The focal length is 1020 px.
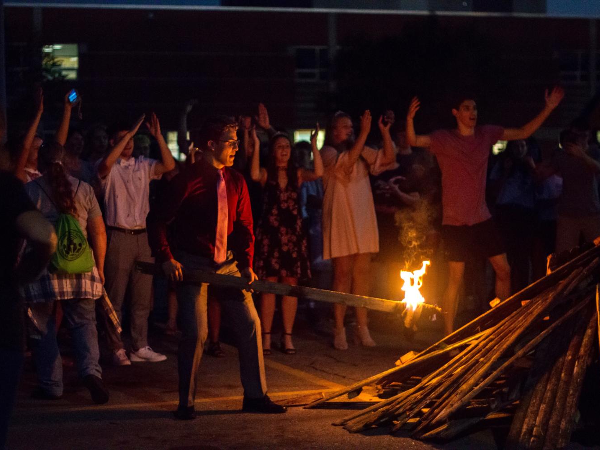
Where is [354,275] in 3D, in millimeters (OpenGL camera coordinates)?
(527, -485, -9817)

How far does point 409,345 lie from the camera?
9.87m

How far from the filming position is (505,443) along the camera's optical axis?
19.0 feet

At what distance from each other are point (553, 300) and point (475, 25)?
43837mm

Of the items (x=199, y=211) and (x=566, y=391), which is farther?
(x=199, y=211)

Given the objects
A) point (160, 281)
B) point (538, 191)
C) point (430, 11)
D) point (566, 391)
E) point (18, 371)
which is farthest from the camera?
point (430, 11)

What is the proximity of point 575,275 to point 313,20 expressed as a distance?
4645cm

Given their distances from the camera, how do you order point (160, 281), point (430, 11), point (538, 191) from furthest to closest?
point (430, 11), point (160, 281), point (538, 191)

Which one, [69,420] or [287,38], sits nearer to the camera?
[69,420]

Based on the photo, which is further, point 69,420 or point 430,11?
point 430,11

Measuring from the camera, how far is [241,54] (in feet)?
169

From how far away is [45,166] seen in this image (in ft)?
25.2

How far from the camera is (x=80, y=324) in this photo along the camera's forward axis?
25.2ft

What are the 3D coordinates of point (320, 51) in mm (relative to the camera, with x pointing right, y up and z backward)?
(1063, 8909, -52119)

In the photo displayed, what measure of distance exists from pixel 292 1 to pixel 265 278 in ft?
173

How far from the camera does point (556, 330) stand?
6.48 metres

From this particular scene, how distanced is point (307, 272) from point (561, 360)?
149 inches

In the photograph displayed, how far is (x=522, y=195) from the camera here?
11796 mm

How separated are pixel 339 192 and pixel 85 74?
42184mm

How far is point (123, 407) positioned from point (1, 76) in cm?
976

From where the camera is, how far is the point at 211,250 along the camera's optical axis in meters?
7.05

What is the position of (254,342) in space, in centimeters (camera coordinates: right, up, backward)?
(-32, -82, -710)

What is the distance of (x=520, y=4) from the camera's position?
219 feet
